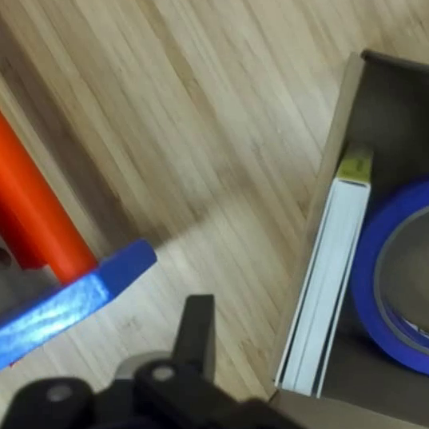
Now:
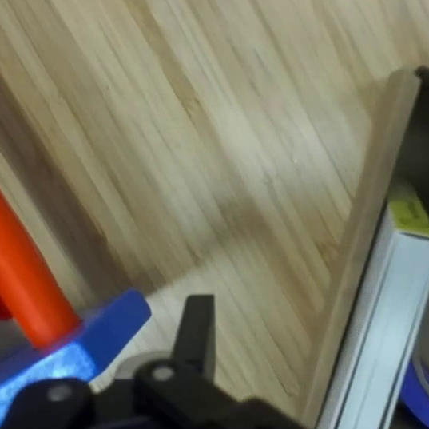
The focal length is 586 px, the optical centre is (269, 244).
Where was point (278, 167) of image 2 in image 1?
[264, 137]
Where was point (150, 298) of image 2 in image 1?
[157, 250]
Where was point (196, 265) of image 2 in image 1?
[196, 221]
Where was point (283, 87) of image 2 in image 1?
[267, 68]
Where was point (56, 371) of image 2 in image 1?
[78, 298]
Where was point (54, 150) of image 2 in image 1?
[76, 124]
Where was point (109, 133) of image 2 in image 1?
[122, 109]
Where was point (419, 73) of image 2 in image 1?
[363, 55]
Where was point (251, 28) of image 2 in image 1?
[239, 17]
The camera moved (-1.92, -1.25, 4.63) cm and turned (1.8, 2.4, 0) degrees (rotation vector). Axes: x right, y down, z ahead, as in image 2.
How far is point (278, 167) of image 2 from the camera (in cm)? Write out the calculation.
Match in image 1: (264, 137)
Lens distortion: small
Corrected for the turn = (264, 137) rotated by (-1.8, -2.4, 0) degrees = (240, 156)
Shift in x = 240 − 278 = -38 px
Pixels from centre = 240 − 269 = -29 px
Depth = (focal length × move right − pixels from centre × move ahead) ÷ shift = (586 × (-1.92) − (-29) × 4.63) ÷ (-38) = (-1125.12 − (-134.27)) ÷ (-38) = -990.85 ÷ (-38) = 26.1 cm
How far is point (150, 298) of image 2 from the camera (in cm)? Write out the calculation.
Match in image 1: (157, 250)
Lens distortion: small
Corrected for the turn = (157, 250) rotated by (-1.8, -2.4, 0) degrees = (131, 269)
Shift in y = 269 − 298 = -29 px
Pixels from centre = 269 − 244 = 25 px
Depth = (focal length × move down − pixels from centre × move ahead) ÷ shift = (586 × (-1.25) − 25 × 4.63) ÷ (-29) = (-732.5 − 115.75) ÷ (-29) = -848.25 ÷ (-29) = 29.2 cm
